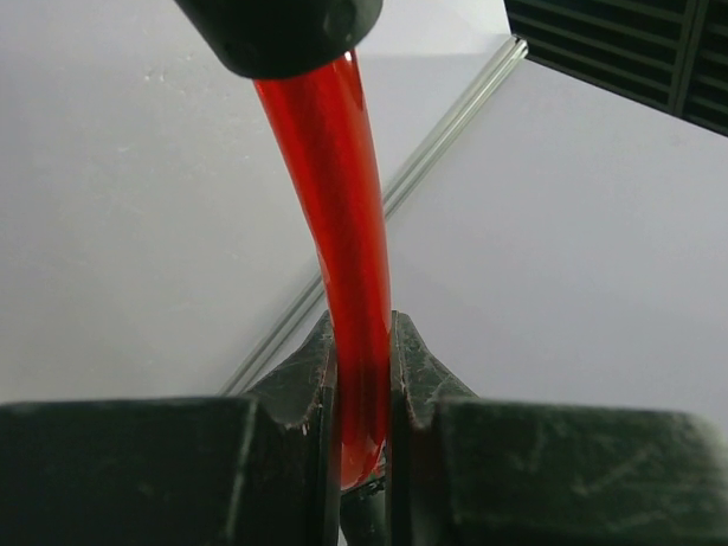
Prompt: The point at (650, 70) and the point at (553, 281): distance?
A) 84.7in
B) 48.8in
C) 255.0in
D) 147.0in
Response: A) 84.7in

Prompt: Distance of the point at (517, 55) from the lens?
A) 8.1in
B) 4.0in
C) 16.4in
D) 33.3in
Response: D) 33.3in

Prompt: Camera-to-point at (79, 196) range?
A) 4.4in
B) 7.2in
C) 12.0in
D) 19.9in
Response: D) 19.9in

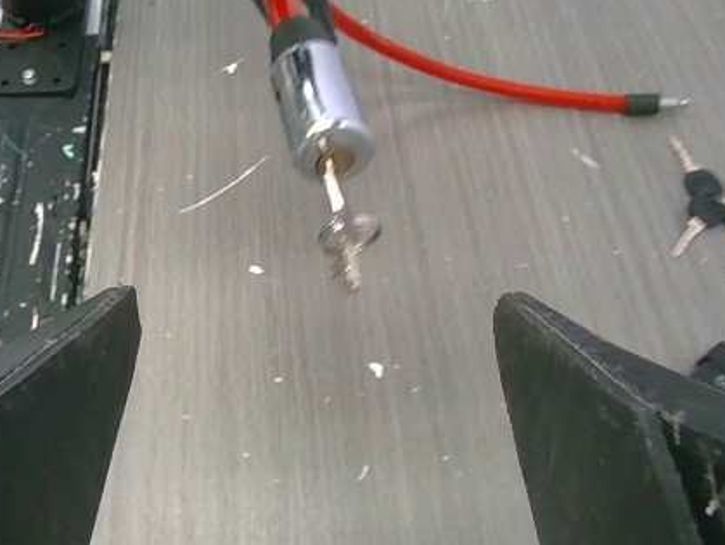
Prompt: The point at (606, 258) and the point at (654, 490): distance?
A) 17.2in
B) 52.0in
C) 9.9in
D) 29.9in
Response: A) 17.2in

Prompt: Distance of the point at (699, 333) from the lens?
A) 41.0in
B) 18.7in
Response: B) 18.7in

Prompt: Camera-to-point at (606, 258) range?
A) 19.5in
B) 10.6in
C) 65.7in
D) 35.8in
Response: A) 19.5in

